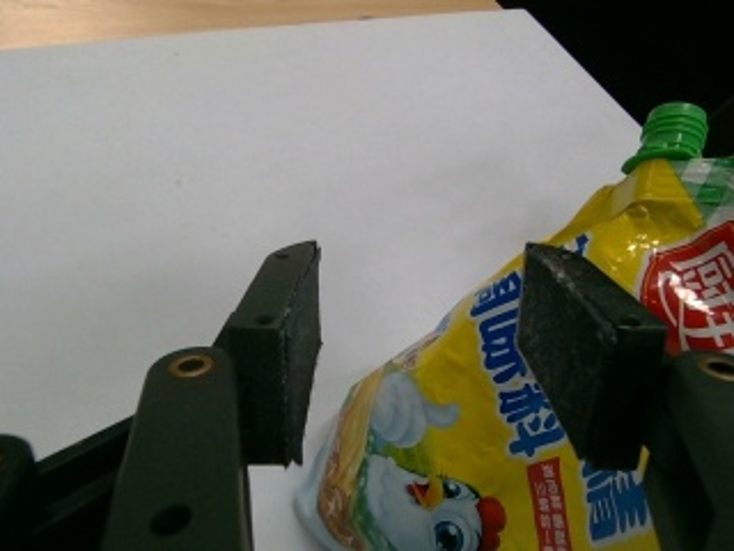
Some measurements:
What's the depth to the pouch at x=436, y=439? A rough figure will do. roughly 17 centimetres
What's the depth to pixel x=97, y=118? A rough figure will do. roughly 28 centimetres
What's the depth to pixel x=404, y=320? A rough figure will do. roughly 30 centimetres
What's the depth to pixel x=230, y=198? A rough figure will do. roughly 29 centimetres
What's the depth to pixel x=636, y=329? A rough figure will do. roughly 7 centimetres
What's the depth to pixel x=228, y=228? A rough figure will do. roughly 28 centimetres
